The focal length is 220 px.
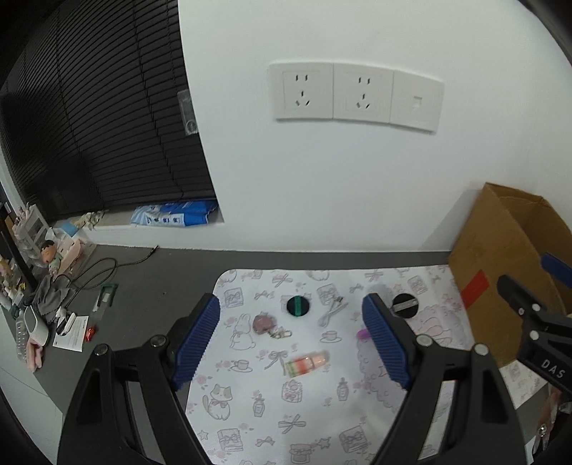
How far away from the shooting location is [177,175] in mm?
414

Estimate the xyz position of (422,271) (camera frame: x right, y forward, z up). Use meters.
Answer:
(0.290, 0.421, -0.078)

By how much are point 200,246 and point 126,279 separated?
237mm

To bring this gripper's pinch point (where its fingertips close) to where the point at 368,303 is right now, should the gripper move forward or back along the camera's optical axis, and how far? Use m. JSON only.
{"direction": "back", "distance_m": 0.023}

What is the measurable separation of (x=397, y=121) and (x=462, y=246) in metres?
0.30

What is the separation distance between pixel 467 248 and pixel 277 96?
452mm

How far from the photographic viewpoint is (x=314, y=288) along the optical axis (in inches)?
16.51

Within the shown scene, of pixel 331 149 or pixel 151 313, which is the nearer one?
pixel 331 149

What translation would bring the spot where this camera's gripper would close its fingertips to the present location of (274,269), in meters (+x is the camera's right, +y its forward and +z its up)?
(-0.035, 0.328, -0.035)

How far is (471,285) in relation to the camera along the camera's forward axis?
0.33 m

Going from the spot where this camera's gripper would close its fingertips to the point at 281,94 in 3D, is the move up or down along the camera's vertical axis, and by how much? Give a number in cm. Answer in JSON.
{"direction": "up", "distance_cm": 23.1}

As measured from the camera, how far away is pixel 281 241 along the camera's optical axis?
47.1cm

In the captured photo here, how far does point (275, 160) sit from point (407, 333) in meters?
0.32

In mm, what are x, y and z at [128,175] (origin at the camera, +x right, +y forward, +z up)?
(-395, 412, 149)

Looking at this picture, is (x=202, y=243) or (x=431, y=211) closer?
(x=431, y=211)

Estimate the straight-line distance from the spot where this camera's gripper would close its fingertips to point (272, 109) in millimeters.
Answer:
262

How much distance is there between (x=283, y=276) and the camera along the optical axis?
0.44 metres

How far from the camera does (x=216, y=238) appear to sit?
48.0 centimetres

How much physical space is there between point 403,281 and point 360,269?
9.9cm

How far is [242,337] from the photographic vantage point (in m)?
0.35

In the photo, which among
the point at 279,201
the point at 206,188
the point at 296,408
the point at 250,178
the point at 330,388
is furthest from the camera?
the point at 206,188

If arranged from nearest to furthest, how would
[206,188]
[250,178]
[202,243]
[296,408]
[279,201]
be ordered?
1. [296,408]
2. [250,178]
3. [279,201]
4. [206,188]
5. [202,243]

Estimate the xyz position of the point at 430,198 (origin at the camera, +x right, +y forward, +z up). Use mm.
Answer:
(269, 360, 73)

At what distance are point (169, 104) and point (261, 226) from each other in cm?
30.6

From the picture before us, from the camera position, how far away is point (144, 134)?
1.117 ft

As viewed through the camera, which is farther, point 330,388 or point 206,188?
point 206,188

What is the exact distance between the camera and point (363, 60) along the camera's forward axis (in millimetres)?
212
